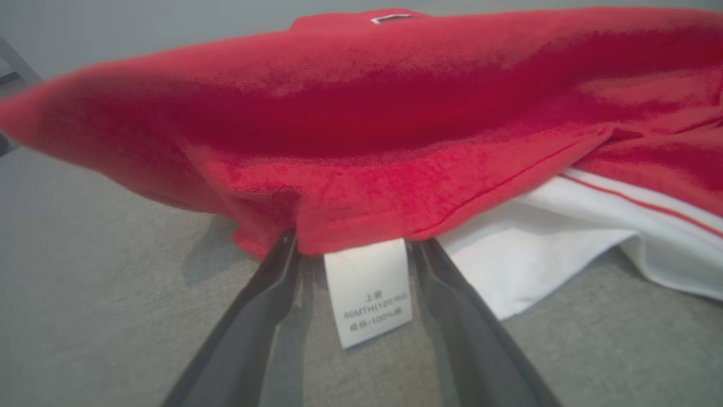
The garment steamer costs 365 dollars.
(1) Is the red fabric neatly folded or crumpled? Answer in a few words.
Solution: Loosely crumpled
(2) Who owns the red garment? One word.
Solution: Unknown
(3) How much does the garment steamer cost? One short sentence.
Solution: The garment steamer costs 365 dollars.
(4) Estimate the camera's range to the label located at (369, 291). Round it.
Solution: 3 inches.
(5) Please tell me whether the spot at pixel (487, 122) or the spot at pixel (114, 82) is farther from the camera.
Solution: The spot at pixel (487, 122).
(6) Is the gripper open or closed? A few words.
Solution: It is open
